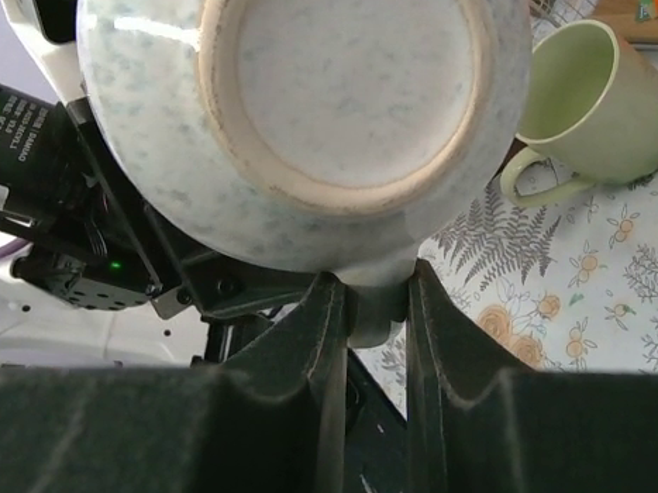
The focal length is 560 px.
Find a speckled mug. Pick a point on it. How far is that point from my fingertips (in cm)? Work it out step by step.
Where the fingertips would meet: pixel (380, 270), depth: about 14.9 cm
Speckled mug: pixel (305, 38), depth: about 9.6 cm
Forward = object depth - fingertip depth = 9.6 - 14.9 = -5.3 cm
Right of the fingertips: about -1.3 cm
Down from the fingertips: about -4.7 cm
Total distance = sqrt(forward^2 + right^2 + down^2) = sqrt((-5.3)^2 + (-1.3)^2 + (-4.7)^2) = 7.2 cm
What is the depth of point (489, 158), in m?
0.12
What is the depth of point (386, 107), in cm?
10.2
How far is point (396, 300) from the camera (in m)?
0.13
